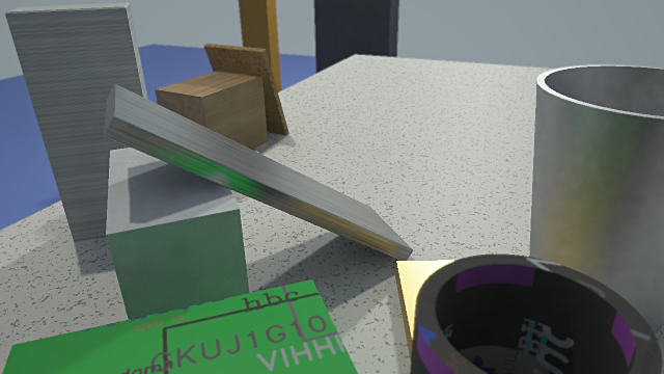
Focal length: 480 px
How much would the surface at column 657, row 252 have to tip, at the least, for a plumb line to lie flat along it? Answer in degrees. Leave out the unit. 7
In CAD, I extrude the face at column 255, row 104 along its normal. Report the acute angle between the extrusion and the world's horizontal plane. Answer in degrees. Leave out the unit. 0
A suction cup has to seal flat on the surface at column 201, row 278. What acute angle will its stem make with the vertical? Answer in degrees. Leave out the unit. 90
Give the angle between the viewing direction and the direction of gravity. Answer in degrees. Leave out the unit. 64
